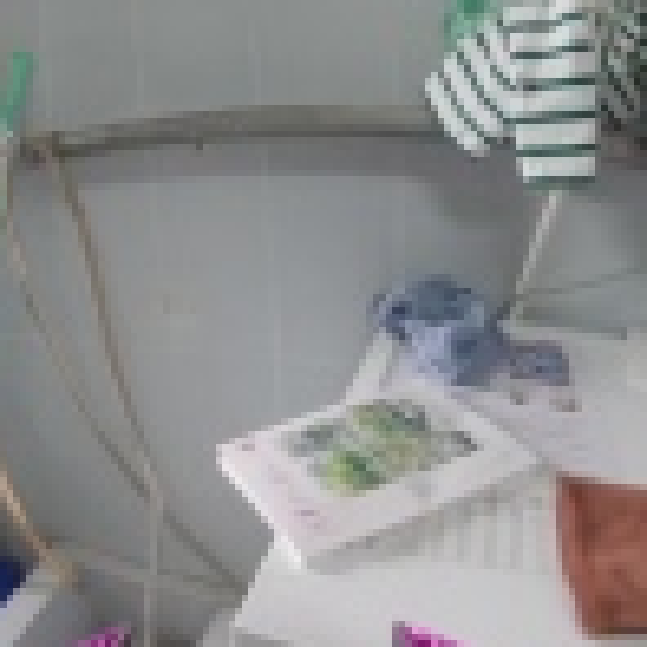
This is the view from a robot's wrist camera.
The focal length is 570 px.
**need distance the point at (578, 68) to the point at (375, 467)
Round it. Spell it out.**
forty-four centimetres

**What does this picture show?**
It's a blurry view of a cluttered corner with fabric items and a flat white item with a green picture on it, in front of a grey tiled wall.

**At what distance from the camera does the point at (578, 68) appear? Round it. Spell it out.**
forty-nine centimetres

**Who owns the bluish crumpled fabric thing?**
The photo can't tell me who owns it.

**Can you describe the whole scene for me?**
White surfaces stand against a pale grey wall, with a crumpled bluish fabric item, a reddish-brown piece and a flat white item printed with a green picture resting on them. A green-and-white striped fabric item hangs at the upper right, near a long grey rail or pipe running along the wall. Thin cords or hoses hang down on the left, and bits of bright magenta show at the bottom edge.

